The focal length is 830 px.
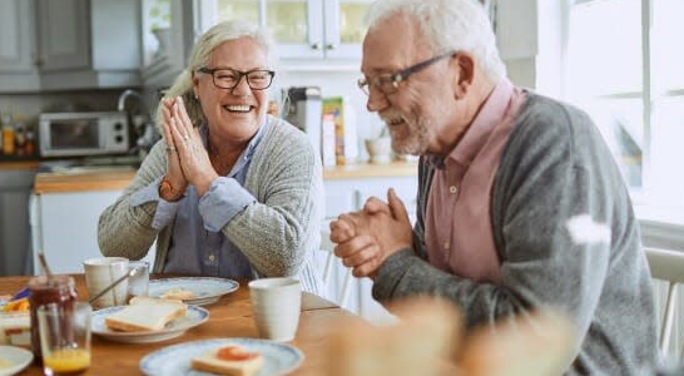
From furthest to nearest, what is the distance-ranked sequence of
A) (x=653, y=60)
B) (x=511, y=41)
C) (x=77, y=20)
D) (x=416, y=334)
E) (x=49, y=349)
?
(x=77, y=20)
(x=511, y=41)
(x=653, y=60)
(x=49, y=349)
(x=416, y=334)

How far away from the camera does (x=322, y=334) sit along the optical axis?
1332 millimetres

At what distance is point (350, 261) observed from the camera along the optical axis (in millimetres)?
1398

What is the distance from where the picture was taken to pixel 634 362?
130 centimetres

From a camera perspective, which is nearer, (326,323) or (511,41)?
(326,323)

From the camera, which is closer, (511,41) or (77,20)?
(511,41)

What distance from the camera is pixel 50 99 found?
5.78 meters

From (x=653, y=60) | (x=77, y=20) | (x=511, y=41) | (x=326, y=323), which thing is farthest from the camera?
(x=77, y=20)

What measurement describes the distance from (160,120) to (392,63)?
806 millimetres

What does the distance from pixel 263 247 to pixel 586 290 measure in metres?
0.79

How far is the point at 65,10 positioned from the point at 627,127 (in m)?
3.70

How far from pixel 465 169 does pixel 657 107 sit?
185 centimetres

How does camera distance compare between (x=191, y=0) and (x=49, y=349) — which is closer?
(x=49, y=349)

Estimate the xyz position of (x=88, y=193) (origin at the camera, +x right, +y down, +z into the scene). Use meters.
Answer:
(-1.03, 0.02, 3.33)

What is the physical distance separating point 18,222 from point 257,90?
3.64 metres

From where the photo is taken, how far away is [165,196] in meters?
1.95

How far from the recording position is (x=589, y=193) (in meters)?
1.21

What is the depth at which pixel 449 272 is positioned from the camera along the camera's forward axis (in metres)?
1.43

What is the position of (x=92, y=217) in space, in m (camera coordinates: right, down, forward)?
(-1.02, 0.12, 3.35)

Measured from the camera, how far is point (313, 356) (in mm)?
1207

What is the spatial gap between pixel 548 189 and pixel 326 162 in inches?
105

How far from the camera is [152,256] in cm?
330

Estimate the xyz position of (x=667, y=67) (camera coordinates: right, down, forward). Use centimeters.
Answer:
(114, -43, 297)
